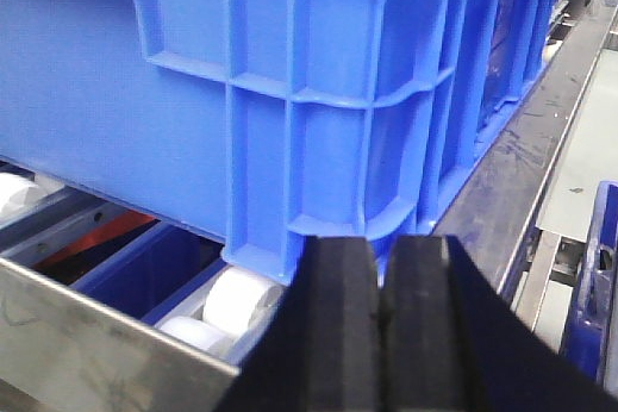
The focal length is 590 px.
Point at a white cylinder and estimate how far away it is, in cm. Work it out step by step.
Location: (239, 295)
Edges: (223, 330), (255, 274)
Size in pixels = √((255 - 223)² + (330 - 274)²) = 64 px
Physical size ≈ 2.6 cm
Distance from the camera = focal length · physical size / size in pixels = 590 · 2.6 / 64 = 24.0 cm
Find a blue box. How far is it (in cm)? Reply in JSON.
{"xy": [250, 66], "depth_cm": 21.7}
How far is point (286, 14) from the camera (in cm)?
20.2
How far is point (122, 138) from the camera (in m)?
0.262
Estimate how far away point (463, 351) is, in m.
0.078
